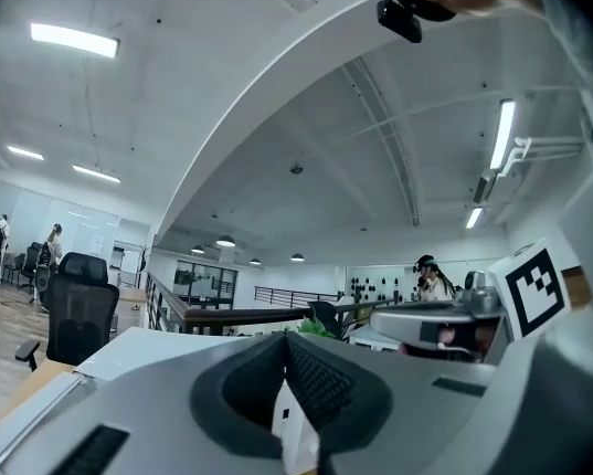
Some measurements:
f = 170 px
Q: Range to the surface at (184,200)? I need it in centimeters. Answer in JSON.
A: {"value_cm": 199.3}
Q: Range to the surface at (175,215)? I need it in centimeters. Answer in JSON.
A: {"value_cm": 254.3}
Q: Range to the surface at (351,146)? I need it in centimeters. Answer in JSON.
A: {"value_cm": 265.4}
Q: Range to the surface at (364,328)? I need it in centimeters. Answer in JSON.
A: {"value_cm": 177.7}
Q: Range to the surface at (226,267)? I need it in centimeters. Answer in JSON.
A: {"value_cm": 551.0}
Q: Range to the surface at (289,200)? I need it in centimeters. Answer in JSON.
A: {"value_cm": 431.2}
